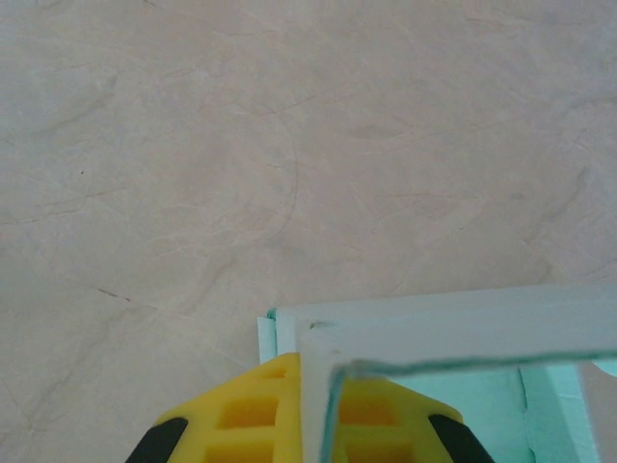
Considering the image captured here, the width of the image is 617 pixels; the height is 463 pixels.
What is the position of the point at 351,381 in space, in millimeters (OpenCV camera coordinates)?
(9, 29, 73)

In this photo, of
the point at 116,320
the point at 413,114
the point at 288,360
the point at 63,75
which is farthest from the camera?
the point at 413,114

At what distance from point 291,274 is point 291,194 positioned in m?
0.051

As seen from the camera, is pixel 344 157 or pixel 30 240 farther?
pixel 344 157

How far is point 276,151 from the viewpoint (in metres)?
0.248

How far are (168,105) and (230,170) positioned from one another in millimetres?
60

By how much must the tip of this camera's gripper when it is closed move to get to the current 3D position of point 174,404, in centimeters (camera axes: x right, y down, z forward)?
(-6.7, 5.2, 9.9)

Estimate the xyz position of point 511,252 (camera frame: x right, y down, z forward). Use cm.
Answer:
(14.3, 1.3, 25.8)

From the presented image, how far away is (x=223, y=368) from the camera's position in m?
0.201

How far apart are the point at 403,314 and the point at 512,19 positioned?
29.4cm

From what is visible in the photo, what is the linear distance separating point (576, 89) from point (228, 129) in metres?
0.299

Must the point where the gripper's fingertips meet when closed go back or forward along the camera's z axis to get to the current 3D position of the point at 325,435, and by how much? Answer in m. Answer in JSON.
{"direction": "back", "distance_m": 0.035}

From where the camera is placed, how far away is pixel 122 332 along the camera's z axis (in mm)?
198

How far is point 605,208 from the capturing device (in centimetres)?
28.6

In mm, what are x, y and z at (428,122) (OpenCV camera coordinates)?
(93, -81, 280)

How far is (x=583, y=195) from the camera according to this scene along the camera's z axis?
0.939 feet

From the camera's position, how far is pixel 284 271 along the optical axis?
22.4 centimetres

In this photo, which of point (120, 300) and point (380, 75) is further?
point (380, 75)

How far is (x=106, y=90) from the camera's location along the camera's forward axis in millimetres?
239

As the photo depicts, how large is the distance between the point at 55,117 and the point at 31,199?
5.4cm

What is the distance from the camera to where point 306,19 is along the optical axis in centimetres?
28.8

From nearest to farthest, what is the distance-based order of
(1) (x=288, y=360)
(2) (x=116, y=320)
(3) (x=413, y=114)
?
(1) (x=288, y=360) < (2) (x=116, y=320) < (3) (x=413, y=114)

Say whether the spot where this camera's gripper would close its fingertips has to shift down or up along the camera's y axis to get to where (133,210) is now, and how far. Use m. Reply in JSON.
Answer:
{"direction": "up", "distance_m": 0.048}

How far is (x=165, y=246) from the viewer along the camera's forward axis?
215 mm

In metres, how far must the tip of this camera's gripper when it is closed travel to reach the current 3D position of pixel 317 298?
0.130

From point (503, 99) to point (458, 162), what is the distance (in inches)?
3.12

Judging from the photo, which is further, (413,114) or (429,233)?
(413,114)
